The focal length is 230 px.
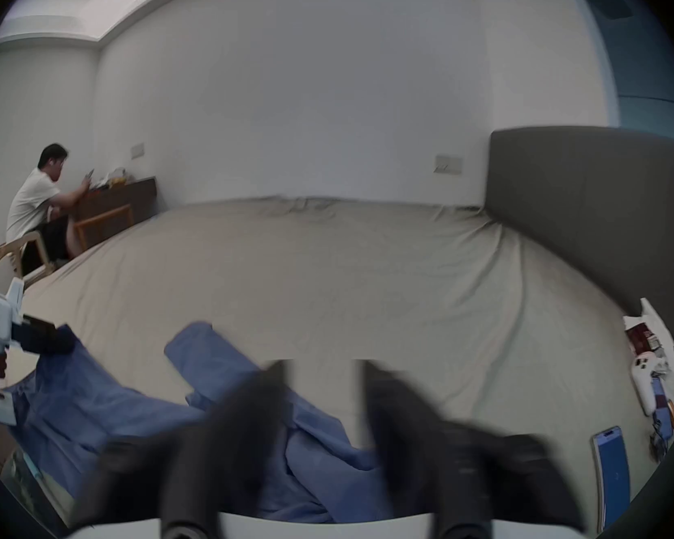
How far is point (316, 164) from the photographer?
121.2 cm

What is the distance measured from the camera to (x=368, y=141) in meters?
1.133

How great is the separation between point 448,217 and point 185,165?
5.355ft

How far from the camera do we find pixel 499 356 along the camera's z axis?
0.274 meters

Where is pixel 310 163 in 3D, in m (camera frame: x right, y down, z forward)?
(-0.147, -0.601, 1.212)

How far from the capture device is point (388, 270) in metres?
0.517

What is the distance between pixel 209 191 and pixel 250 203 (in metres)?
0.404

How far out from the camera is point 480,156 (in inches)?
42.91

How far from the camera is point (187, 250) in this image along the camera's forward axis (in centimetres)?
61.2

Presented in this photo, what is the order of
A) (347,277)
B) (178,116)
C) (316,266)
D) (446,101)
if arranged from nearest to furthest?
(347,277), (316,266), (446,101), (178,116)

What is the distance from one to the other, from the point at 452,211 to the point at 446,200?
0.150 meters

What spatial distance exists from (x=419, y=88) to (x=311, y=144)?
2.294ft

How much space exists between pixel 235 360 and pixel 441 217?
3.298ft

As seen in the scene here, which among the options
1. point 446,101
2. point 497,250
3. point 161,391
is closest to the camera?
point 161,391

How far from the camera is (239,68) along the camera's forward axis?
36.91 inches

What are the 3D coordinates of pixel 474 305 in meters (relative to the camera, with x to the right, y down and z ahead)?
(0.263, 0.070, 0.388)

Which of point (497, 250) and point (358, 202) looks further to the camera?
point (358, 202)

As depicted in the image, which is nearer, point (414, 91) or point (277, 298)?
point (277, 298)

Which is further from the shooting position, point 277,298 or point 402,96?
point 402,96

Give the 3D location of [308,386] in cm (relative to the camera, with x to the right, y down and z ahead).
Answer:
(-3.3, 13.9, 25.0)

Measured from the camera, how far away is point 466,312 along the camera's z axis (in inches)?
14.58

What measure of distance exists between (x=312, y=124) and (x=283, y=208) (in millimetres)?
531

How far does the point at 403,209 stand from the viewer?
1.091 m
